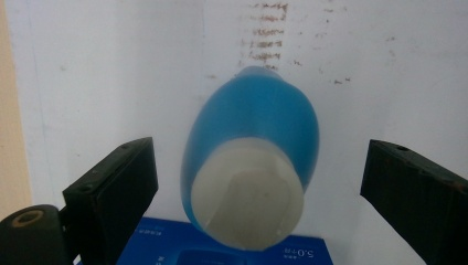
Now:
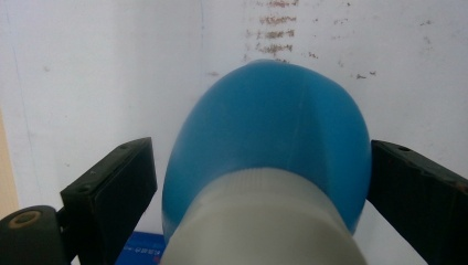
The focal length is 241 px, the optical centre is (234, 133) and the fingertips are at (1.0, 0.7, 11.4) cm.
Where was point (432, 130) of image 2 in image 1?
[397, 129]
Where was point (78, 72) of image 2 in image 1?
[91, 71]
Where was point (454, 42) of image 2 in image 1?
[414, 55]
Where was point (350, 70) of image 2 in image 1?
[329, 76]
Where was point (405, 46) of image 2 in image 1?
[374, 58]
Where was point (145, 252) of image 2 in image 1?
[147, 233]
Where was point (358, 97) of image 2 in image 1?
[335, 100]
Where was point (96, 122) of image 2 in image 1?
[106, 116]
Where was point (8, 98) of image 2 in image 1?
[26, 94]
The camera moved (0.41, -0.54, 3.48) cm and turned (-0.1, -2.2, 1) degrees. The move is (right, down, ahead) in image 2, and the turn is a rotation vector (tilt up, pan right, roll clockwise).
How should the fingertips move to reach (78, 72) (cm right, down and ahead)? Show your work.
In image 1: (91, 71)
Lens distortion: small
With the camera's turn undone = (91, 71) rotated by (0.1, 2.2, -1) degrees = (102, 74)
Parallax in x = 102 - 78 = 24 px
Pixels from centre = 102 - 234 = -132 px
Depth = (focal length * move right - pixels from centre * move ahead) / parallax = (241 * 0.41 - (-132) * 3.48) / 24 = (98.81 - (-459.36)) / 24 = 558.17 / 24 = 23.3 cm
Right of the camera ~ -15.3 cm
Down from the camera ~ -5.9 cm
From the fingertips = (right, down, depth) - fingertips = (-15.3, -5.9, 23.3) - (1.0, 0.7, 11.4) = (-16.3, -6.6, 11.9) cm
If I closed now, would that point be between the fingertips? no
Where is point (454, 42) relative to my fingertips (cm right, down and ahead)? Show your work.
In image 1: (414, 55)
Lens distortion: small
With the camera's turn undone = (414, 55) rotated by (0.1, 2.2, -1) degrees = (428, 49)
Parallax in x = 428 - 454 = -26 px
Pixels from centre = 428 - 234 = 194 px
Depth = (focal length * move right - pixels from centre * move ahead) / parallax = (241 * 0.41 - 194 * 3.48) / (-26) = (98.81 - 675.12) / (-26) = -576.31 / (-26) = 22.2 cm
Right of the camera ~ 20.5 cm
Down from the camera ~ -8.4 cm
From the fingertips = (right, down, depth) - fingertips = (20.5, -8.4, 22.2) - (1.0, 0.7, 11.4) = (19.5, -9.1, 10.8) cm
If I closed now, would that point be between the fingertips? no
